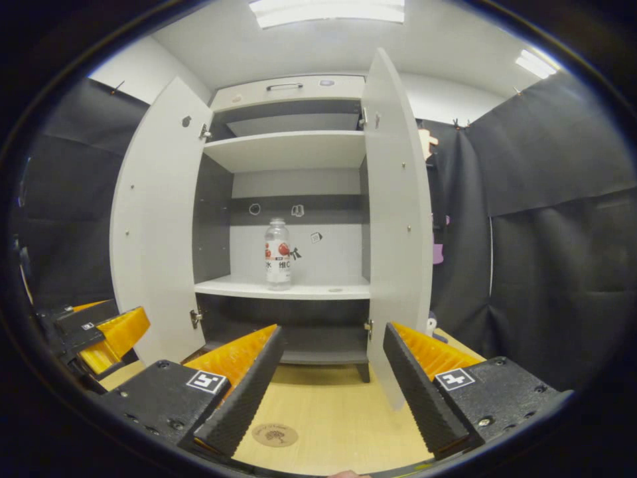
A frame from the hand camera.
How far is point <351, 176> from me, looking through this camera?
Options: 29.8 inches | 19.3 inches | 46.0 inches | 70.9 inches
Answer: 29.8 inches
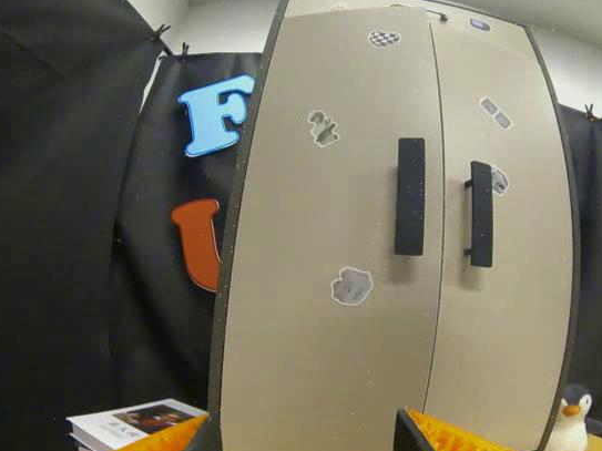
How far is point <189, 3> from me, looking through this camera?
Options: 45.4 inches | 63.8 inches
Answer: 63.8 inches
